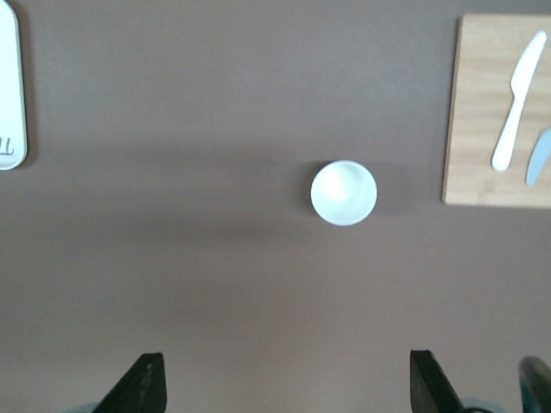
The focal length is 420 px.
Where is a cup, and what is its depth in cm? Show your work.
Position in the image: (344, 187)
Edge pixels: (311, 193), (376, 193)
Apparent span = 376 − 311 = 65 px
True span ≈ 8.1 cm
Depth = focal length × true span / apparent span = 420 × 8.1 / 65 = 52.3 cm
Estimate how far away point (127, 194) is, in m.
0.572
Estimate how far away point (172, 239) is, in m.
0.585
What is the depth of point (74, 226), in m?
0.583
